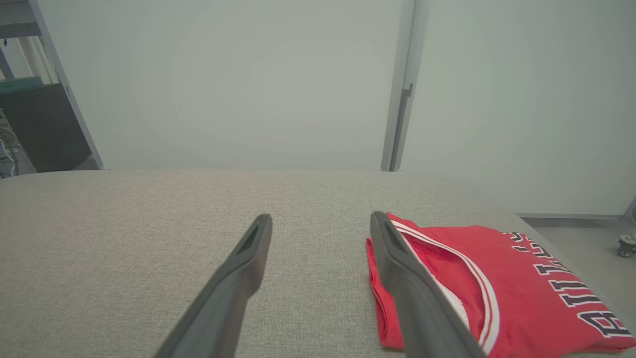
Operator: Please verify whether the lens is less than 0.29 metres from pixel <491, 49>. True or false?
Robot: False.
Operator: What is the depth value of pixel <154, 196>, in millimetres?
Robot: Approx. 393 millimetres.
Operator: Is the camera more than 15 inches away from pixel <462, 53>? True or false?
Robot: True.
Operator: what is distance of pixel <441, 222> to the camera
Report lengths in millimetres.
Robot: Approx. 351 millimetres.
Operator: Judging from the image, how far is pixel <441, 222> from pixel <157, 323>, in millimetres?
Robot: Approx. 354 millimetres.
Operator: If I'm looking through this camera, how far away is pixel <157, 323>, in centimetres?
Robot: Approx. 21.0 centimetres.
